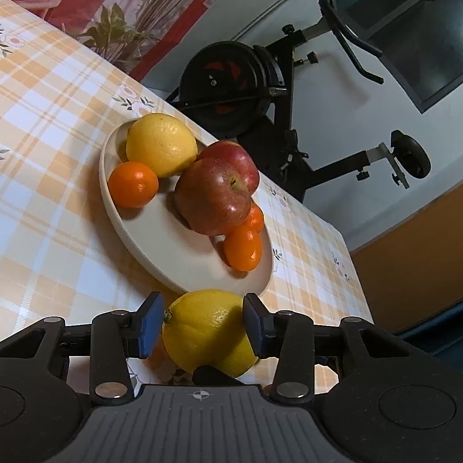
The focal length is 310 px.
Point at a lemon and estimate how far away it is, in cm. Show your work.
Pixel: (158, 142)
Edge pixels: (131, 126), (192, 162)
Size in the image = √((192 − 131)² + (162 − 126)²) = 71 px
Physical size ≈ 6.0 cm
Distance from the camera = focal length × physical size ÷ size in the image = 310 × 6.0 ÷ 71 = 26.2 cm
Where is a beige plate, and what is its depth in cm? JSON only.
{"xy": [183, 259], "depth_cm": 25.2}
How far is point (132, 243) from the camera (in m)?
0.192
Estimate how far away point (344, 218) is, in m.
1.383
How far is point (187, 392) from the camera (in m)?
0.061
